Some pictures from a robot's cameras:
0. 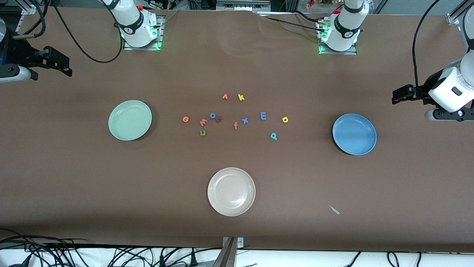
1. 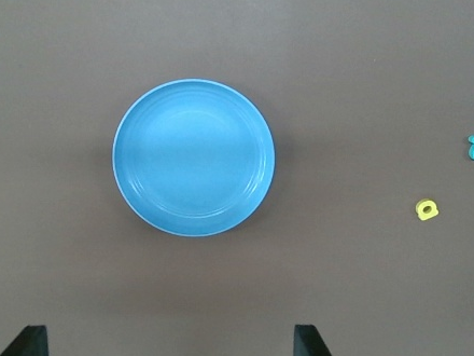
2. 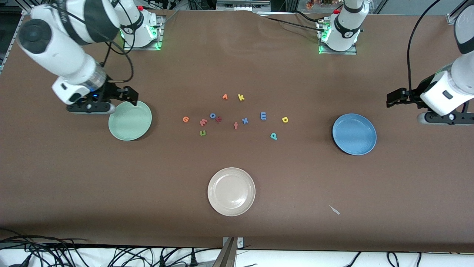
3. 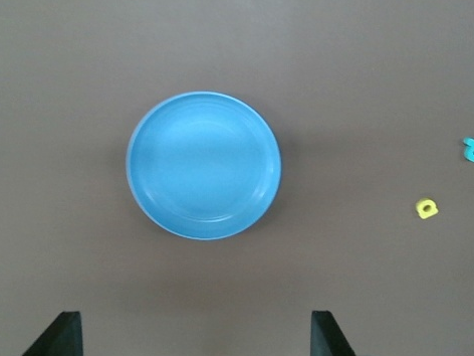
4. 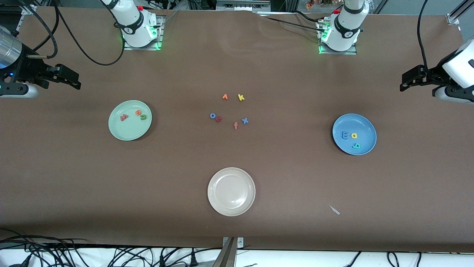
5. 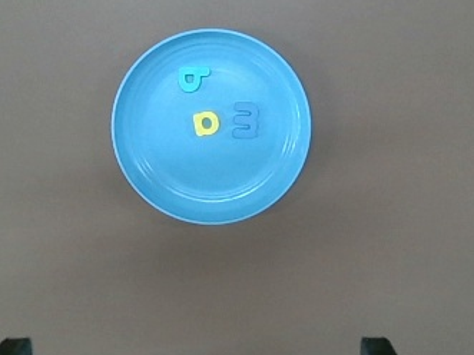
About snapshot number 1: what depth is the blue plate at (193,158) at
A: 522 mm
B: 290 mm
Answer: A
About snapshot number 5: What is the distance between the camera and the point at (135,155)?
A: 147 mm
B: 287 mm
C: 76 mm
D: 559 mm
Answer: D
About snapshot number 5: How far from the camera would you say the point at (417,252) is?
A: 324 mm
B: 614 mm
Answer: B
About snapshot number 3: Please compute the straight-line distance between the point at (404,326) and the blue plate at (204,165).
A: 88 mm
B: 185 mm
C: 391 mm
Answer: C
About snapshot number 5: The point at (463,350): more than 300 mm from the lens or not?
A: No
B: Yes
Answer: B
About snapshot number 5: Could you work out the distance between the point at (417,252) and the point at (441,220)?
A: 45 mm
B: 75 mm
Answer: A
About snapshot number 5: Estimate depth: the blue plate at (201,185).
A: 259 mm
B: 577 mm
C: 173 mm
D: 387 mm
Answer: B
